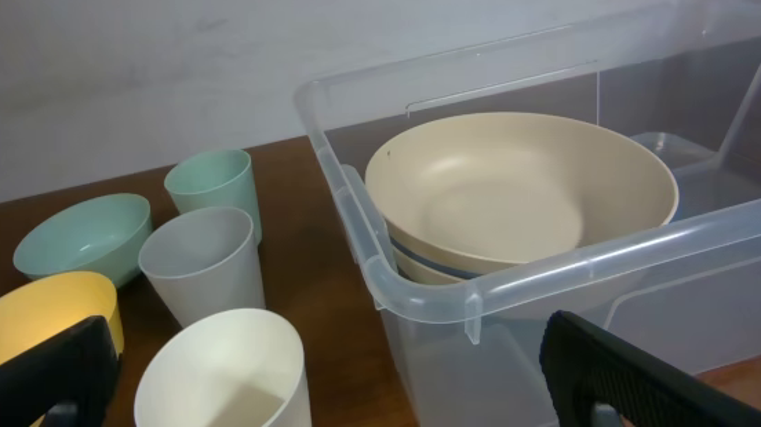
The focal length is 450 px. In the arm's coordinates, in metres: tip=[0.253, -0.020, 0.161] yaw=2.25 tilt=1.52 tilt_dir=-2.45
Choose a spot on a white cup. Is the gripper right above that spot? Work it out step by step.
White cup: pixel (229, 372)
Where the gripper would land: below the image
Error right in the image ~ -0.079 m
Error up in the image ~ 0.098 m
Image right, in the arm's axes = (cos(yaw), sin(yaw)) = (cos(2.25), sin(2.25)) = (-0.628, 0.778)
Image up, in the arm's axes = (-sin(yaw), cos(yaw)) = (-0.778, -0.628)
Move = error right * image right + error up * image up = -0.079 * (-0.628, 0.778) + 0.098 * (-0.778, -0.628) = (-0.027, -0.123) m
New position = tip + move = (0.253, -0.020) + (-0.027, -0.123) = (0.226, -0.143) m
Length of the move = sqrt((-0.027)**2 + (-0.123)**2) = 0.126 m
Lined up (within 0.02 m)? 0.126 >= 0.02, so no
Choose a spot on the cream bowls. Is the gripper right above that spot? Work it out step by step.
Cream bowls: pixel (513, 186)
Where the gripper would land: below the image
Error right in the image ~ 0.135 m
Error up in the image ~ 0.273 m
Image right, in the arm's axes = (cos(yaw), sin(yaw)) = (cos(2.25), sin(2.25)) = (-0.628, 0.778)
Image up, in the arm's axes = (-sin(yaw), cos(yaw)) = (-0.778, -0.628)
Move = error right * image right + error up * image up = 0.135 * (-0.628, 0.778) + 0.273 * (-0.778, -0.628) = (-0.297, -0.066) m
New position = tip + move = (0.253, -0.020) + (-0.297, -0.066) = (-0.044, -0.086) m
Length of the move = sqrt((-0.297)**2 + (-0.066)**2) = 0.304 m
Lined up (within 0.02 m)? 0.304 >= 0.02, so no
